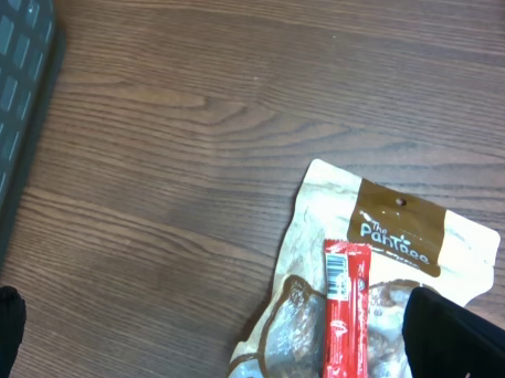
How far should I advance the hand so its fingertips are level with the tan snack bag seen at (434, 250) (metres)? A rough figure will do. The forward distance from the fingertips along the tool axis to the tan snack bag seen at (434, 250) is 0.15 metres.
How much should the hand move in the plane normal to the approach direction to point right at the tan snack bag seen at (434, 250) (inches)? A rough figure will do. To center the tan snack bag seen at (434, 250) on the tool axis, the gripper moves 7 inches right and 4 inches down.
